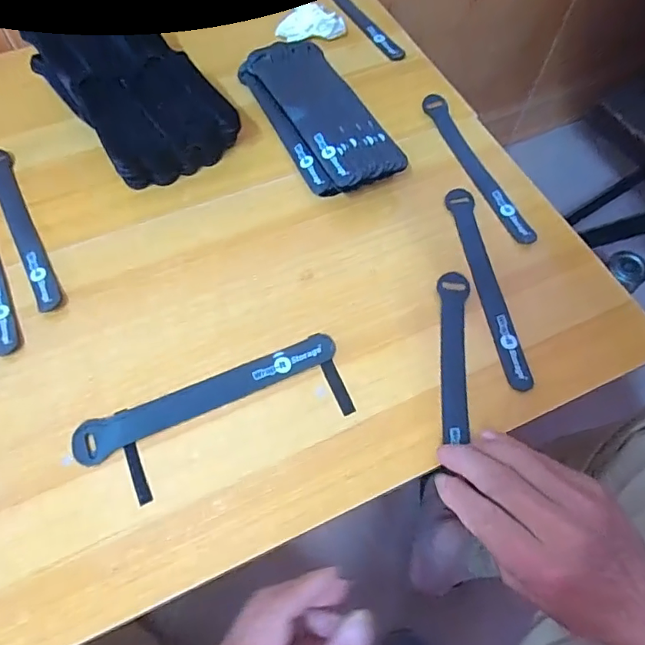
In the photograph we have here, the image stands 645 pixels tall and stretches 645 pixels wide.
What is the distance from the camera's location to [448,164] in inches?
19.67

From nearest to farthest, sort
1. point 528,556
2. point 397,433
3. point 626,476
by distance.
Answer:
point 528,556 → point 397,433 → point 626,476

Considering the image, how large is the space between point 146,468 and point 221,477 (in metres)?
0.053

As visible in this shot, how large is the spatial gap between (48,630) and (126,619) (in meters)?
0.047

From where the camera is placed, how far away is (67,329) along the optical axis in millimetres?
411

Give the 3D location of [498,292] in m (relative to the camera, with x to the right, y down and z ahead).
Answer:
(0.149, -0.025, 0.430)

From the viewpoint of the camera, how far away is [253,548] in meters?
0.341

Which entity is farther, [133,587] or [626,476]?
[626,476]

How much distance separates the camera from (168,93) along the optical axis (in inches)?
18.15

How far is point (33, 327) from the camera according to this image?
40.9 cm

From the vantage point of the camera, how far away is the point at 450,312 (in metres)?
0.418

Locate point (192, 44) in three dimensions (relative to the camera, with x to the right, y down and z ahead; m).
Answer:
(-0.149, -0.318, 0.581)

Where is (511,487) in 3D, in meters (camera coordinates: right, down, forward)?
(0.110, 0.097, 0.296)

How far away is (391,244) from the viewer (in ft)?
1.472

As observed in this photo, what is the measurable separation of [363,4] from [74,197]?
0.414 m

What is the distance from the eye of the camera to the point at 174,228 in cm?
46.1

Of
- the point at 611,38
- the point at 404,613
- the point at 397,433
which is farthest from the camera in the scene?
the point at 611,38

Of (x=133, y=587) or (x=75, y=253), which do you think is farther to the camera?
(x=75, y=253)

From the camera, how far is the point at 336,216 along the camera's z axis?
0.467 m

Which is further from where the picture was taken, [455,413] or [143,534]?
[455,413]

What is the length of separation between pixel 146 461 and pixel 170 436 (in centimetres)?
2.3

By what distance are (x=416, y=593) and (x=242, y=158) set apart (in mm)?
626

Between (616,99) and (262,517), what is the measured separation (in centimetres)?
131.3
